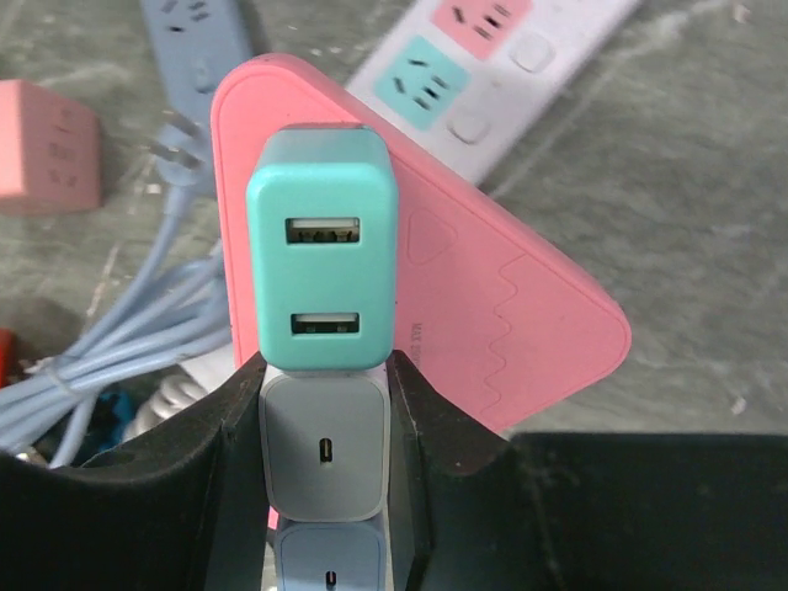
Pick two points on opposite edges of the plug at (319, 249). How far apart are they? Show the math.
Real size: about 2.7 cm
Opposite edges: (251, 250), (395, 248)
Size in pixels = sqrt((395 - 251)^2 + (250 - 248)^2) = 144 px
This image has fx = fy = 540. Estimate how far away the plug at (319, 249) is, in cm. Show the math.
Depth = focal length * real size / size in pixels = 540 * 2.7 / 144 = 10.1 cm
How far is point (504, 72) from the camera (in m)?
0.244
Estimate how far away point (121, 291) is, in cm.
31.9
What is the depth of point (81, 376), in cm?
24.1
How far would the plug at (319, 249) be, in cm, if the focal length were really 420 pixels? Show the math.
Depth = focal length * real size / size in pixels = 420 * 2.7 / 144 = 7.9 cm
